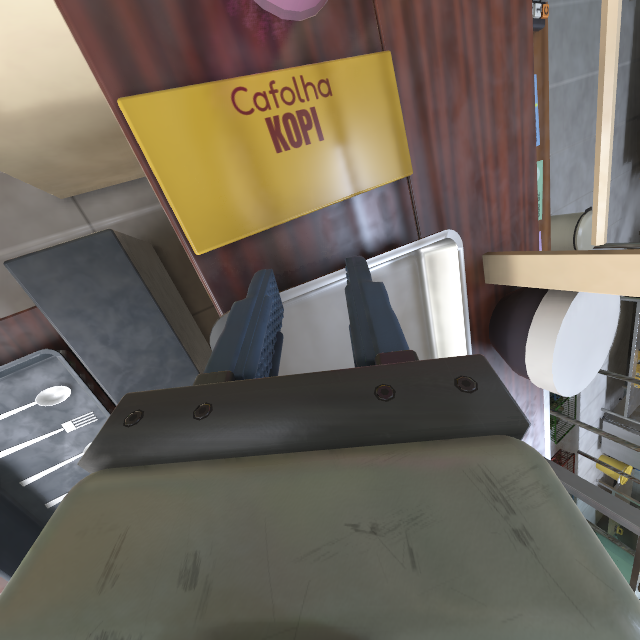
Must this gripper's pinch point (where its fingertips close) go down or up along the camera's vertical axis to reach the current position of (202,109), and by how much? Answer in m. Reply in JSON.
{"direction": "up", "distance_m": 0.123}

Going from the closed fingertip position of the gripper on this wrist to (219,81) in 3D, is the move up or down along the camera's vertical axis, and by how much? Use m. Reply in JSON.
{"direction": "up", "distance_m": 0.143}

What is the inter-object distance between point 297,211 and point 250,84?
0.292 ft

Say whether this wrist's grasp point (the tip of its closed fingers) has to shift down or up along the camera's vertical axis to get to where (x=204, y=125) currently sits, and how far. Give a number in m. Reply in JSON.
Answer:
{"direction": "up", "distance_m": 0.114}

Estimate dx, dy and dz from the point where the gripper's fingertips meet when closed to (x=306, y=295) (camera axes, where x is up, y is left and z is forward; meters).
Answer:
(0.003, 0.008, 0.095)

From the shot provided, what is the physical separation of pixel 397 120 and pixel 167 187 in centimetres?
20.8

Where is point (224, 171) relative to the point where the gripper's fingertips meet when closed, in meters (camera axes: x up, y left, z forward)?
(0.088, 0.065, 0.043)

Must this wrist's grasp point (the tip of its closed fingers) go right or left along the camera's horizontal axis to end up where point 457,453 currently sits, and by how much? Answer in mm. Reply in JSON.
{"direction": "right", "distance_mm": 29}

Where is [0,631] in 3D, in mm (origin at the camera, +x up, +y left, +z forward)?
(-45, 46, 39)

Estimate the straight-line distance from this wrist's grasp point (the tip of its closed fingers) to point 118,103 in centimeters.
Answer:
16.4

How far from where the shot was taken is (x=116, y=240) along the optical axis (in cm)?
47.6

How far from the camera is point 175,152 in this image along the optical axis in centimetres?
18.1

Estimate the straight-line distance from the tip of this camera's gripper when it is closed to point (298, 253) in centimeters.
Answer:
9.8

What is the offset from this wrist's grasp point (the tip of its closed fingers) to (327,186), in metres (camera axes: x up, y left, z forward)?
(0.095, -0.011, 0.079)

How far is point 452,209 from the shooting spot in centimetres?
30.9

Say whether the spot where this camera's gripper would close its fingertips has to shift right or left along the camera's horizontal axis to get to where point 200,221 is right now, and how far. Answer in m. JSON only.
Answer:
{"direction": "left", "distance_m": 0.083}

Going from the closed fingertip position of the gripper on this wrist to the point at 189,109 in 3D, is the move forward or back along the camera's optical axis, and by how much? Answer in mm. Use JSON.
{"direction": "forward", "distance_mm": 27}

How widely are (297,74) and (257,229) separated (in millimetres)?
118

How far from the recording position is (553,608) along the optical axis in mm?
33

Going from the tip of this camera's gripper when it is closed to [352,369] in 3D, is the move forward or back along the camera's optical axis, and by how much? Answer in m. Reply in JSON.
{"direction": "back", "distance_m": 0.084}
